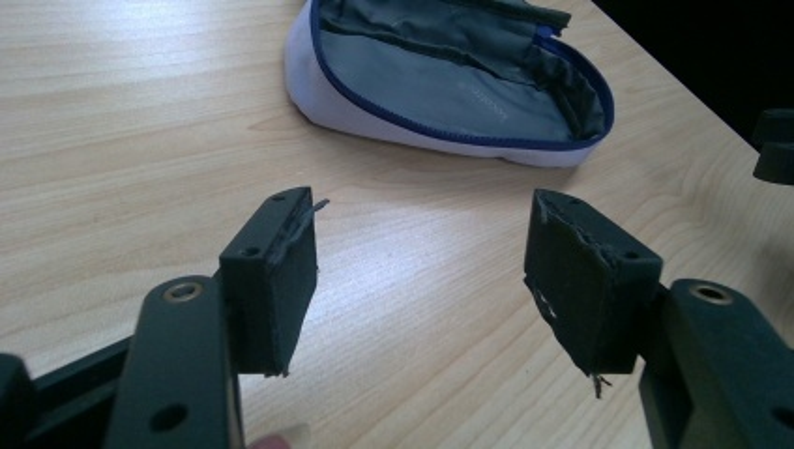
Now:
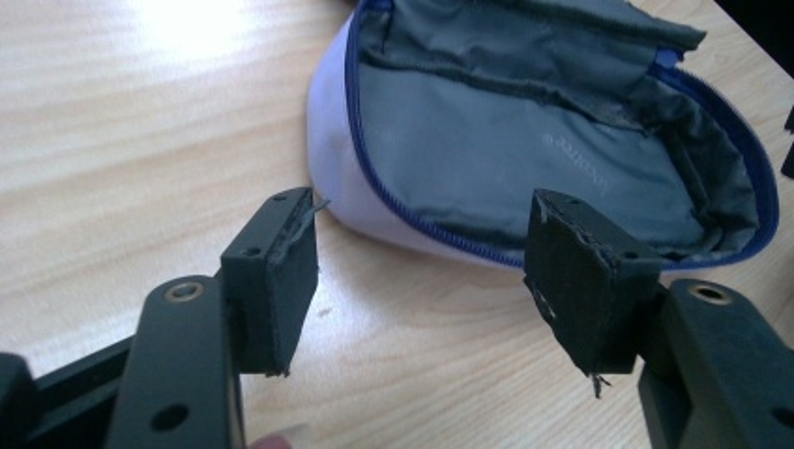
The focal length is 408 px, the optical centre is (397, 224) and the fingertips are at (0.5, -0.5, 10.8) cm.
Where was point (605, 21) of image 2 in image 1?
[495, 3]
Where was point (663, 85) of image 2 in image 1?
[545, 50]
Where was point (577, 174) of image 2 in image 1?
[483, 108]
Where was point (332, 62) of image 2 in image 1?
[300, 24]
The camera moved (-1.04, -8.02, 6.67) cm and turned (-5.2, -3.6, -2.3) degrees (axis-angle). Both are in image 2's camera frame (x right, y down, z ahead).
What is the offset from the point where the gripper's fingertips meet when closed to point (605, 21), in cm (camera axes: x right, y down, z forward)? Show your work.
Match in image 1: (495, 3)
Lens distortion: small
Corrected for the turn = (495, 3) rotated by (5.2, 3.6, 2.3) degrees = (539, -47)
Parallax in y = -47 - 21 = -68 px
Pixels from centre = -47 - 224 = -271 px
Depth = (focal length × move down - pixels from centre × move ahead) / parallax = (408 × (-8.02) - (-271) × 6.67) / (-68) = (-3272.16 - (-1807.57)) / (-68) = -1464.59 / (-68) = 21.5 cm
Right of the camera ≈ 11.1 cm
Down from the camera ≈ -10.9 cm
From the fingertips = (right, down, depth) - fingertips = (11.1, -10.9, 21.5) - (0.5, -0.5, 10.8) = (10.6, -10.4, 10.7) cm
Between the fingers? no
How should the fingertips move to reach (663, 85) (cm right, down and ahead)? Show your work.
Match in image 1: (545, 50)
Lens distortion: small
Corrected for the turn = (545, 50) rotated by (5.2, 3.6, 2.3) degrees = (590, 6)
Parallax in y = 6 - 85 = -79 px
Pixels from centre = 6 - 224 = -218 px
Depth = (focal length × move down - pixels from centre × move ahead) / parallax = (408 × (-8.02) - (-218) × 6.67) / (-79) = (-3272.16 - (-1454.06)) / (-79) = -1818.1 / (-79) = 23.0 cm
Right of the camera ≈ 15.2 cm
Down from the camera ≈ -8.0 cm
From the fingertips = (right, down, depth) - fingertips = (15.2, -8.0, 23.0) - (0.5, -0.5, 10.8) = (14.7, -7.5, 12.2) cm
Between the fingers? no
